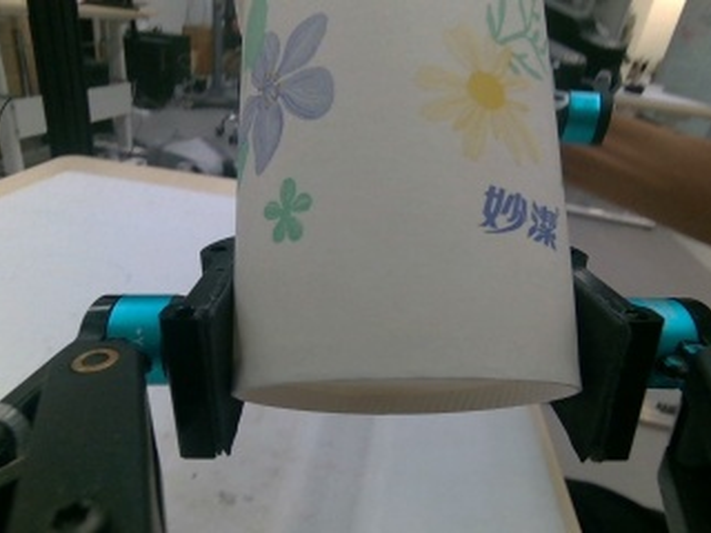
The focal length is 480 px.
Roughly how much farther back than the spot at pixel (5,443) is the spot at pixel (98,92)? No need to be exact.
Answer: About 87 inches.
How far is the spot at pixel (14,36) from me, looking through this camera? No need to be exact.
Answer: About 71 inches.
What's the as-the-crow-flies distance from the spot at pixel (5,443) to the spot at pixel (209,118)? No need to be exact.
Answer: About 151 inches.
